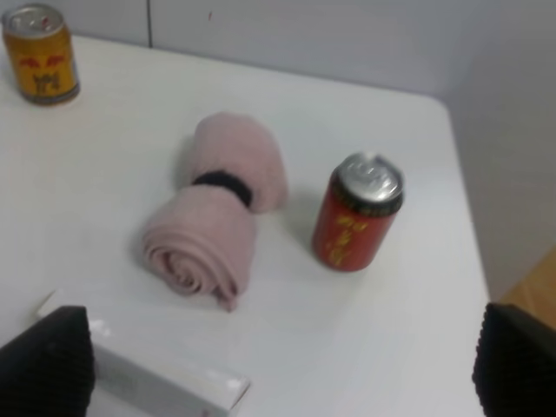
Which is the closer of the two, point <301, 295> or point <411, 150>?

point <301, 295>

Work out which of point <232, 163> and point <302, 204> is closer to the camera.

point <232, 163>

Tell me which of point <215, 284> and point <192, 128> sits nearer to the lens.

point <215, 284>

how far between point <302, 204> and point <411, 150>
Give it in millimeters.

168

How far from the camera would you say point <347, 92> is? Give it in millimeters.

680

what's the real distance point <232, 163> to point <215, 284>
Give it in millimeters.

109

